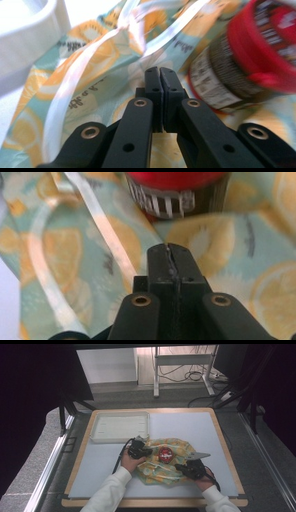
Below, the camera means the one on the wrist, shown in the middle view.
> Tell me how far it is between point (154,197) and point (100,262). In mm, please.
47 millimetres
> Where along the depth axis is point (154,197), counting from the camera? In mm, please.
123 millimetres
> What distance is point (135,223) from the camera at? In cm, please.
14.3 centimetres
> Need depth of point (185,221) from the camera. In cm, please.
13.3 centimetres
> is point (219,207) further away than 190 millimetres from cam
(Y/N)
N
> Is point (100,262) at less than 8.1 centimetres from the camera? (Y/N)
N
